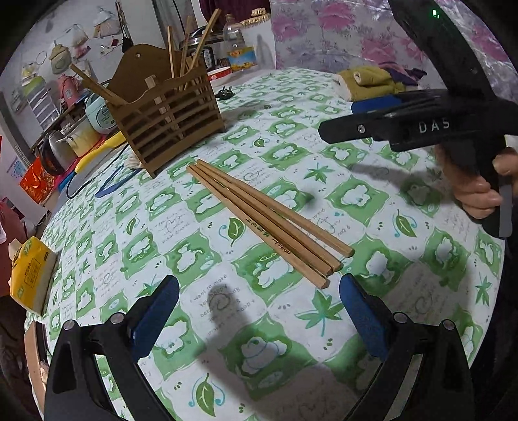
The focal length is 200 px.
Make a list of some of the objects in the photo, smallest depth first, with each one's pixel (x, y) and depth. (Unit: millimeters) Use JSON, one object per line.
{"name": "wooden chopstick", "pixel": [306, 255], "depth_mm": 131}
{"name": "brown wooden utensil holder", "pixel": [170, 117], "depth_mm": 227}
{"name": "yellow folded cloth", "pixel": [362, 83], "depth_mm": 267}
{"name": "yellow handled tool", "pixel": [118, 139], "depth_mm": 453}

